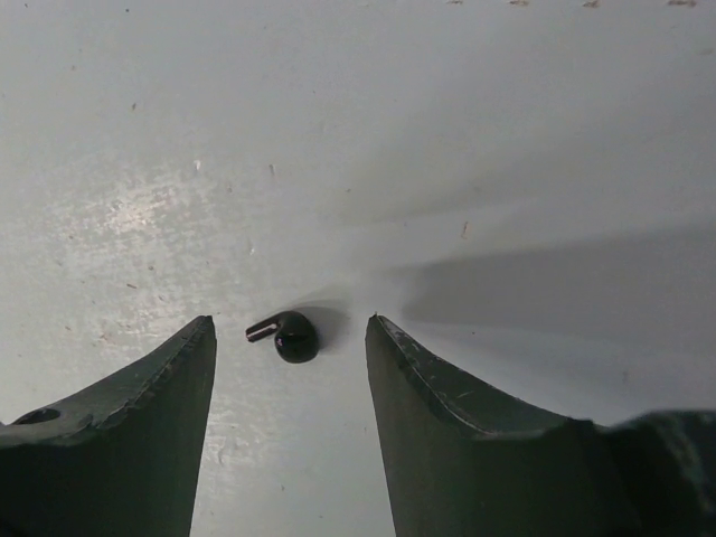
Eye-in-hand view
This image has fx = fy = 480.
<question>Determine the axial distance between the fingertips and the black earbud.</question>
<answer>0.010 m</answer>
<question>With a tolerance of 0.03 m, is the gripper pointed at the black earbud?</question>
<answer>yes</answer>
